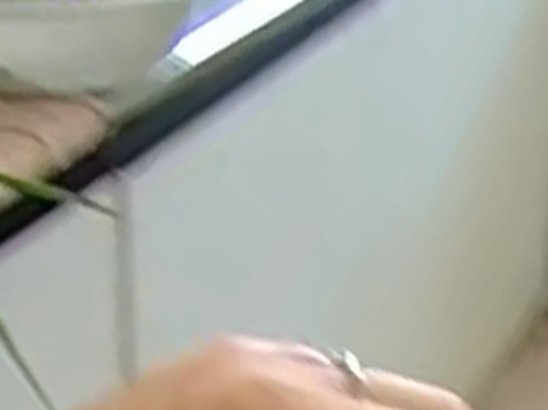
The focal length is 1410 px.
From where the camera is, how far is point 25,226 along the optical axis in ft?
2.713

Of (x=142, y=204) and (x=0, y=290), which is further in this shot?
(x=142, y=204)

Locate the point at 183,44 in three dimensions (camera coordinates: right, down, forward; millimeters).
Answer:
(-58, -104, 910)

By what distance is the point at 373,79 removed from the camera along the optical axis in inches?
50.05

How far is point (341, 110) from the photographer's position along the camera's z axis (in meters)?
1.218

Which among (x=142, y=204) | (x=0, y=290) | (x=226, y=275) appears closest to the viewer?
(x=0, y=290)

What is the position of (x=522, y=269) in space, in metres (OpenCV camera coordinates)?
(0.348, 0.091, 2.037)

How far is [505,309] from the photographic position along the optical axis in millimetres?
2039

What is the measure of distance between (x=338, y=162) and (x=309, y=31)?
0.142m

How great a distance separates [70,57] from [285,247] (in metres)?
0.380

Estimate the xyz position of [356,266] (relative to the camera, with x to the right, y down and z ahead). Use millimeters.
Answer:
(76, 57, 1320)

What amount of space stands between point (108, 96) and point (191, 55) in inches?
3.50

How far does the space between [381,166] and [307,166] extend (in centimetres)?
15.9

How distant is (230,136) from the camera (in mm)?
1040

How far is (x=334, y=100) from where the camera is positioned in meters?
1.199

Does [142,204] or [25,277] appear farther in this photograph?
[142,204]

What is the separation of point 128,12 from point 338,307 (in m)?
0.539

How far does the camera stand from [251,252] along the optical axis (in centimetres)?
110.8

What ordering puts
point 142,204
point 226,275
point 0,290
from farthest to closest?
1. point 226,275
2. point 142,204
3. point 0,290

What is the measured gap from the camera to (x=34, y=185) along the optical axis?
2.584 ft

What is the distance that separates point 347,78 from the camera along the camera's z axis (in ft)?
3.992

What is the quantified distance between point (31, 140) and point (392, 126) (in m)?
0.618
